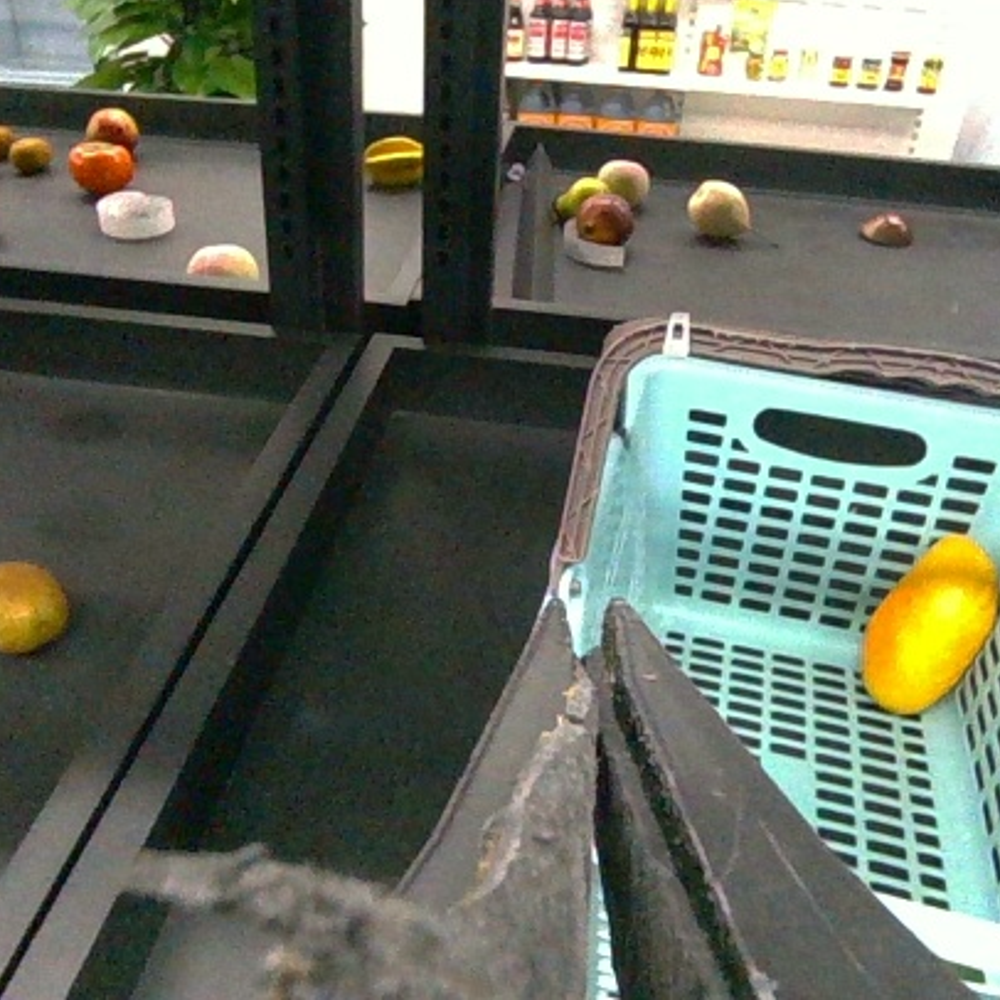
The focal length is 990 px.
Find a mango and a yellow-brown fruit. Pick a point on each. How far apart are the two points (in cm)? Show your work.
Mango: pixel (932, 619), depth ~ 59.8 cm
Yellow-brown fruit: pixel (13, 604), depth ~ 64.4 cm
Gap across the image ~ 58.5 cm
Depth gap = 64.4 - 59.8 = 4.6 cm
Straight-line distance = sqrt(gap across the image**2 + depth gap**2) = sqrt(58.5**2 + 4.6**2) = 58.7 cm
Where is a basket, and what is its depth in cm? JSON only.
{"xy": [700, 410], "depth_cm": 64.1}
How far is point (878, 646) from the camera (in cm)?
62.5
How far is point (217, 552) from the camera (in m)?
0.661
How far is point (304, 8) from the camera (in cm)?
80.5
